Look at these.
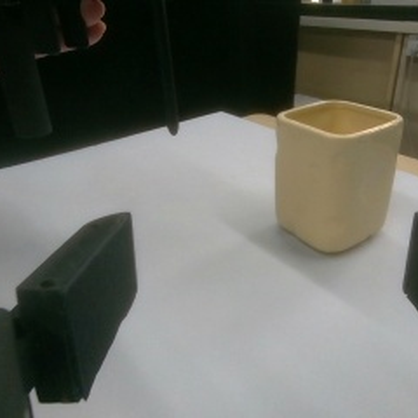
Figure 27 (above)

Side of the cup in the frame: right.
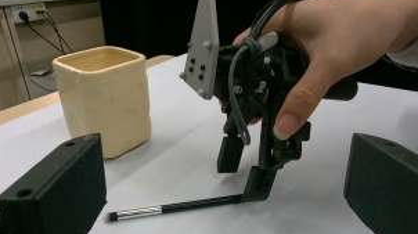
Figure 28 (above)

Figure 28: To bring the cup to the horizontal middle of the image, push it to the right.
